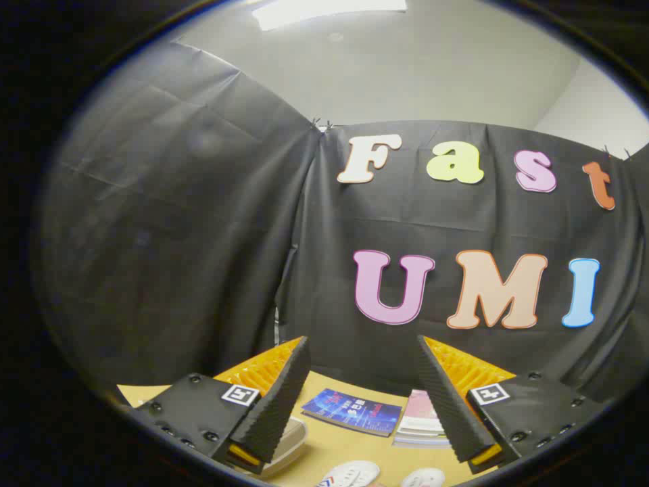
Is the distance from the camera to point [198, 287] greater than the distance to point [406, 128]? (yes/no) No.
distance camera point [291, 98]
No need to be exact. Approx. 136 cm.
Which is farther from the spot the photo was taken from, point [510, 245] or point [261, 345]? Point [261, 345].
